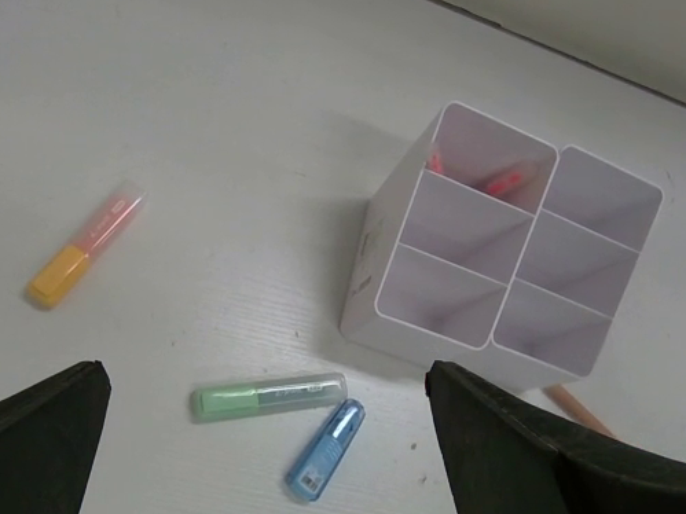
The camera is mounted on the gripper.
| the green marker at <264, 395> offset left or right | left by 11 millimeters |
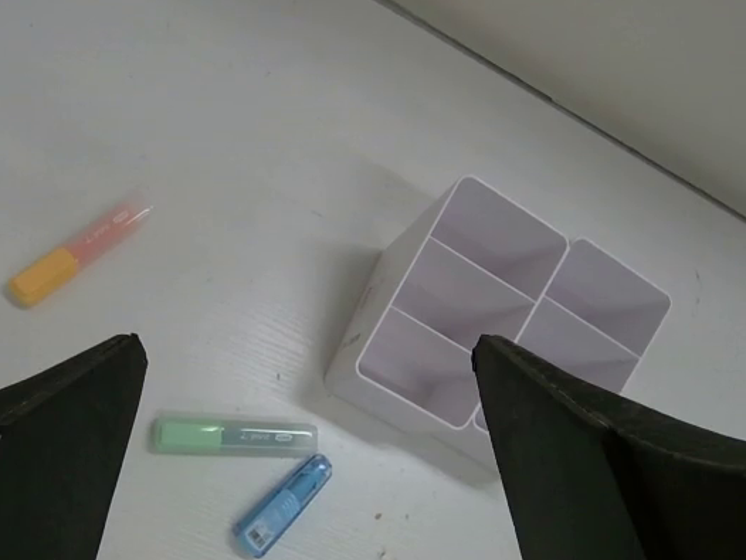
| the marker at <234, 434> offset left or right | left by 62 millimeters |
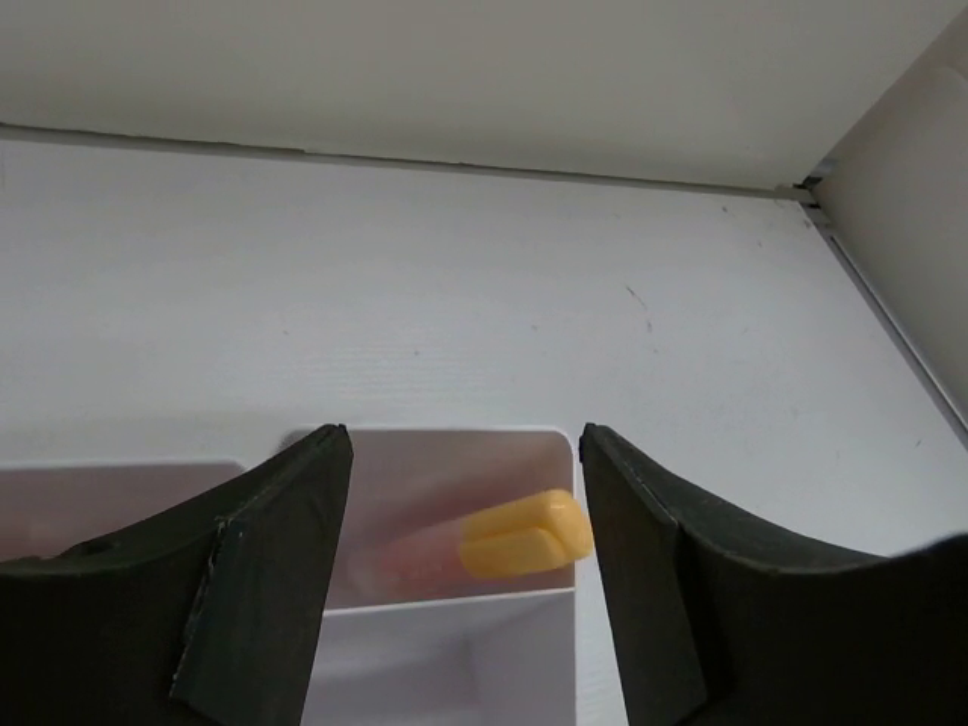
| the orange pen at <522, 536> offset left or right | right by 17 millimeters |
